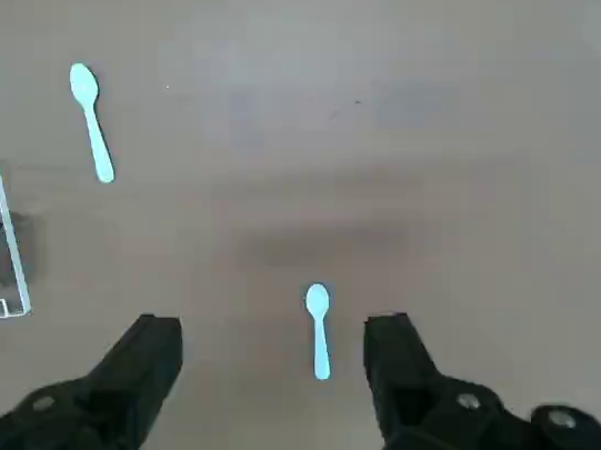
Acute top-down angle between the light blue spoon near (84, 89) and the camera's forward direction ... 9 deg
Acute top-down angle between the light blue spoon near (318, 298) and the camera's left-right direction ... 89 deg
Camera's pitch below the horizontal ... 74 deg
